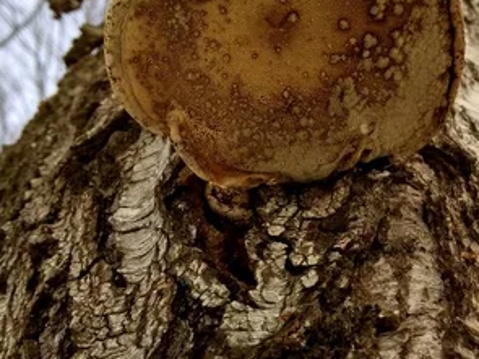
What distance separates the shelf mushroom cap from the camera? 14.9 in
